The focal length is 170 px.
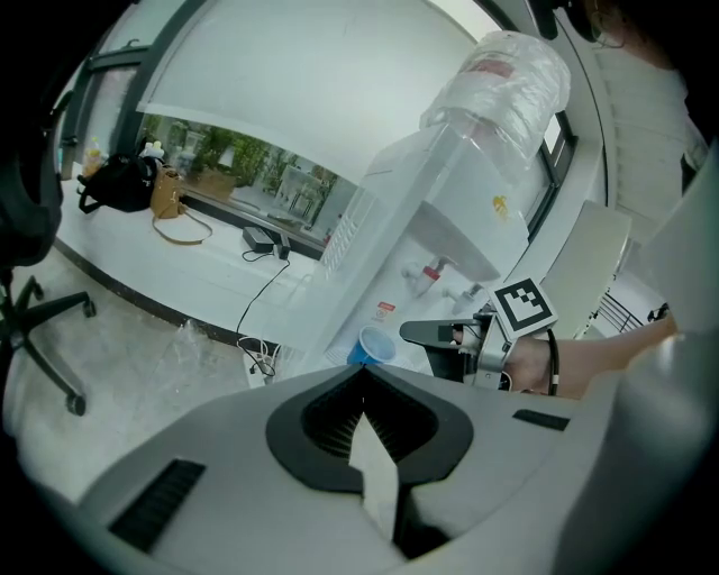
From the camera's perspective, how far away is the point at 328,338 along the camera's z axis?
271mm

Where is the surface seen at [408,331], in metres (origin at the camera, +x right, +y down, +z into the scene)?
(0.069, 0.067, 0.237)

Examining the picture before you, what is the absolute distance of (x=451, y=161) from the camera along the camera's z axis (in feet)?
0.514

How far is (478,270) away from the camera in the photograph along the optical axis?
0.275m

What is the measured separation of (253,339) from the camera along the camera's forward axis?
60.3cm

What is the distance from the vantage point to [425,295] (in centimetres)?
30.4

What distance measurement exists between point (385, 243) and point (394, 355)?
0.605 ft

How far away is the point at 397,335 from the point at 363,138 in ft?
2.603

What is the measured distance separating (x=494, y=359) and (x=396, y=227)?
0.590 ft

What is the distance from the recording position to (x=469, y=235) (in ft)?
0.700

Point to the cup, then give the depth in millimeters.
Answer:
(373,349), 278 millimeters

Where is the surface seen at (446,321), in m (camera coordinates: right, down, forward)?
(0.112, 0.047, 0.205)

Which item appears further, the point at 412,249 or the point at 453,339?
the point at 412,249

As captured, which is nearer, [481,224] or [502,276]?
[481,224]

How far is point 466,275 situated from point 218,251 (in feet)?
2.271

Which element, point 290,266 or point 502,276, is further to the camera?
point 290,266

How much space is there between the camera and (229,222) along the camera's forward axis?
61.6cm

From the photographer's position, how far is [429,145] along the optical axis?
5.94 inches
